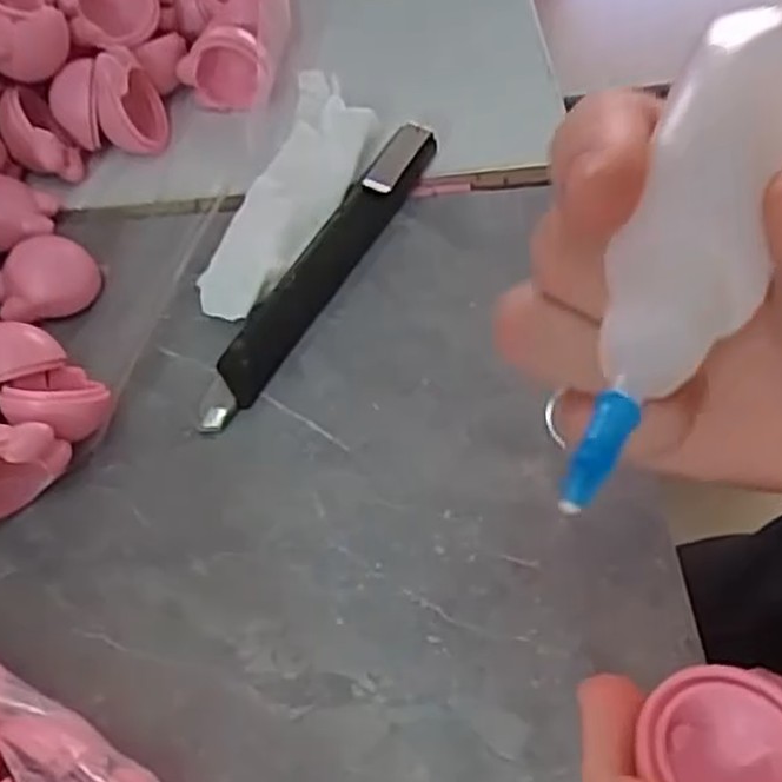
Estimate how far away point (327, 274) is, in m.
0.269
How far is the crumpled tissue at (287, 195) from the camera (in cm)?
29.1
